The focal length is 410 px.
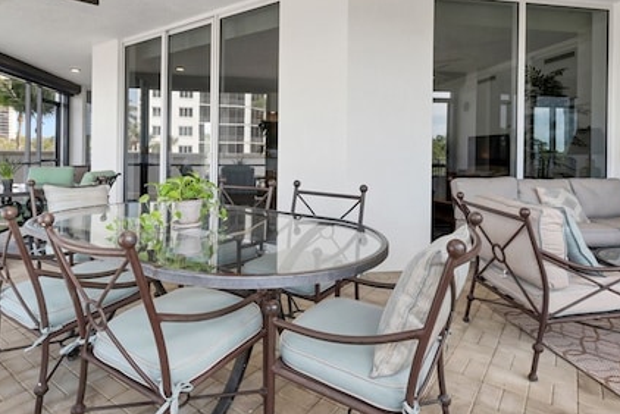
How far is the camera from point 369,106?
11.9 ft

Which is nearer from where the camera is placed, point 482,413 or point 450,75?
point 482,413

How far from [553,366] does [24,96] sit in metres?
9.98

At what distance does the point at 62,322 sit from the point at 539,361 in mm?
2289

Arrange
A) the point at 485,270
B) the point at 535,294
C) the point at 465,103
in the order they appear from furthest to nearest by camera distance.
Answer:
the point at 465,103 → the point at 485,270 → the point at 535,294

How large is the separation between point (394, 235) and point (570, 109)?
99.5 inches

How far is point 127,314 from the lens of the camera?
156 centimetres

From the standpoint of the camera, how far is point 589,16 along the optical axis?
14.7 feet

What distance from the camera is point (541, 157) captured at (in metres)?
4.48

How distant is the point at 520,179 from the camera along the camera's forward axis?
4.07 metres

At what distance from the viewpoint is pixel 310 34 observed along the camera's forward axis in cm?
379

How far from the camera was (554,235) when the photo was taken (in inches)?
81.1

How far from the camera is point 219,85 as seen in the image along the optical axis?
484 cm

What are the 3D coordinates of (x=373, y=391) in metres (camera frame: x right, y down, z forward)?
(0.18, 0.53, 1.22)

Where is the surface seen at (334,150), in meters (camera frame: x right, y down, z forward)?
(0.21, -0.52, 3.73)

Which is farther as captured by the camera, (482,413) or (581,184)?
(581,184)

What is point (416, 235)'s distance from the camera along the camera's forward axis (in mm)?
3909

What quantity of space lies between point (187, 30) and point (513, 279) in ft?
15.5

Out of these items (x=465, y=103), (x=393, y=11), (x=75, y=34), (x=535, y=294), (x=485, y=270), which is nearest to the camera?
(x=535, y=294)

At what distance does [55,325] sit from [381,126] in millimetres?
2883

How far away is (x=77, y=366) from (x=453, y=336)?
2043 millimetres

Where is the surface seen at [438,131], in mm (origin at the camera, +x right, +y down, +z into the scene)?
(1305, -780, 4217)

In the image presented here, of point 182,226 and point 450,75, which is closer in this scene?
point 182,226
